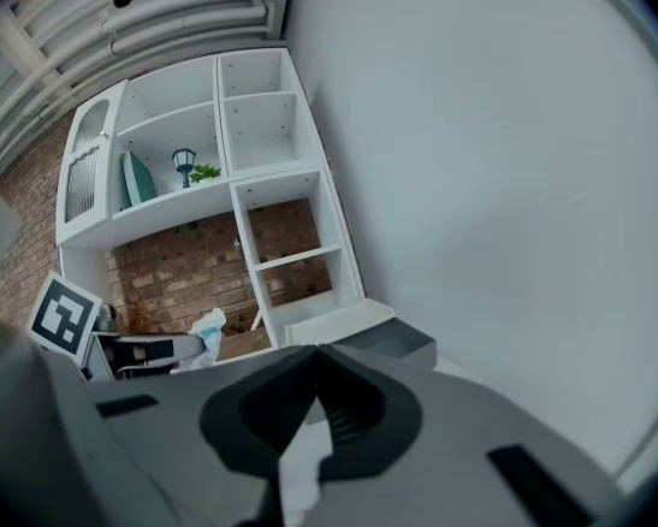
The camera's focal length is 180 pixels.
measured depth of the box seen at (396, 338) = 12.7 inches
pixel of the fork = Fork not visible
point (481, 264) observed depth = 13.1 inches
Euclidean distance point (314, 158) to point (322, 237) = 11.1 inches
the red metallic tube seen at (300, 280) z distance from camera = Not found
